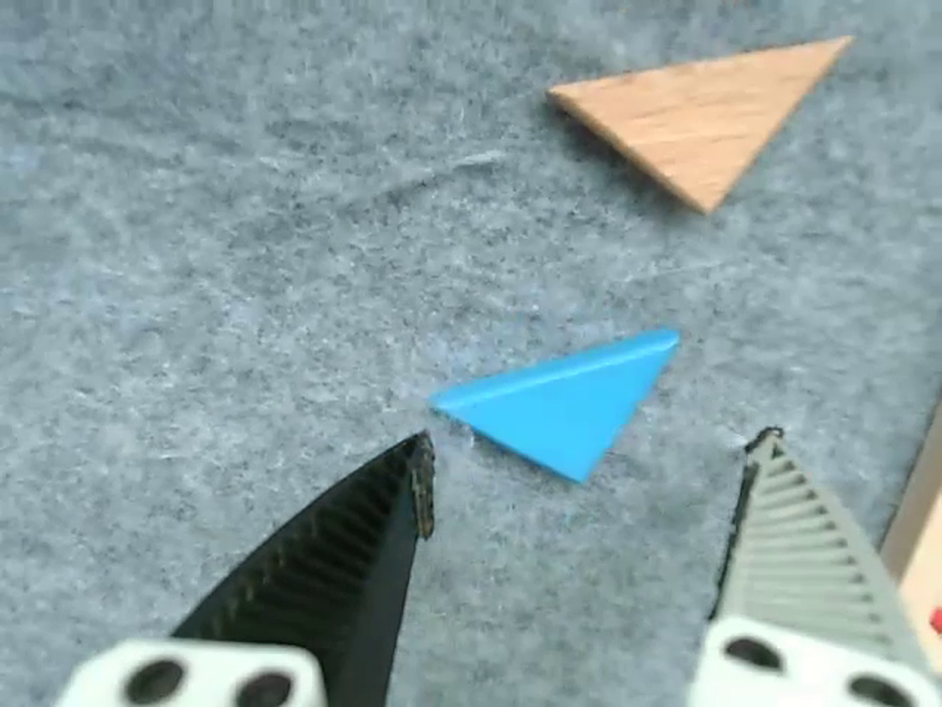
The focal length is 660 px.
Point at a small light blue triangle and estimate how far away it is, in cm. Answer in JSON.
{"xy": [562, 402], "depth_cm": 12.8}
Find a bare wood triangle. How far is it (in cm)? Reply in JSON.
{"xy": [698, 114], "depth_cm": 10.9}
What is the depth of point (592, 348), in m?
0.13
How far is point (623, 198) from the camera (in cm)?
12.2
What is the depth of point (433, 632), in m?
0.15
